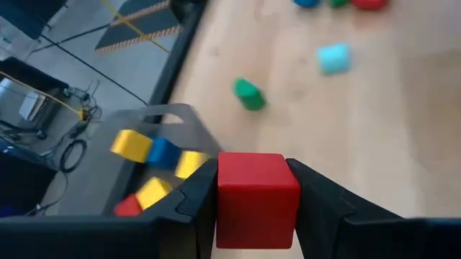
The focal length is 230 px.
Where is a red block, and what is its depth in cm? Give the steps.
Location: (258, 184)
Endpoints: (218, 200), (298, 202)
Span in pixels = sqrt((298 - 218)^2 + (202 - 200)^2) = 80 px
Physical span: about 2.8 cm
Distance = focal length * physical span / span in pixels = 230 * 2.8 / 80 = 8.1 cm
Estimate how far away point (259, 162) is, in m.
0.097
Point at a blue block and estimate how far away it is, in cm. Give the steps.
Location: (333, 55)
Endpoints: (331, 45), (337, 72)
Span in pixels = sqrt((337 - 331)^2 + (72 - 45)^2) = 28 px
Physical span: about 3.1 cm
Distance = focal length * physical span / span in pixels = 230 * 3.1 / 28 = 25.5 cm
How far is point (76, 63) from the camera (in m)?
2.945
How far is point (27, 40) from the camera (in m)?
3.406
